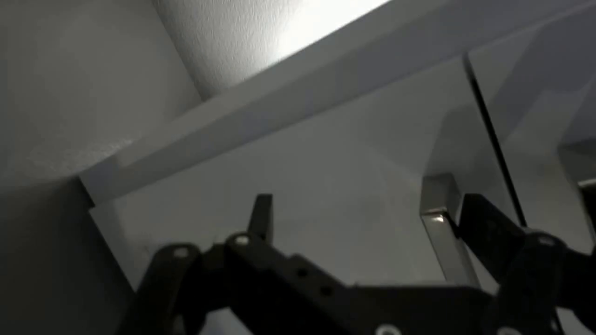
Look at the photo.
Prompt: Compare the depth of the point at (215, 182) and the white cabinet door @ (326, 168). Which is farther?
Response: point at (215, 182)

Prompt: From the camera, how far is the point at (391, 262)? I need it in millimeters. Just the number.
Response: 223

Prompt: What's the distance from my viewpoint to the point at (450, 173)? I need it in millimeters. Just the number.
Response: 188

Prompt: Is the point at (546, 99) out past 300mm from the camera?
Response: Nope.

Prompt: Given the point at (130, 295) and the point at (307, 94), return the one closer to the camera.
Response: point at (307, 94)

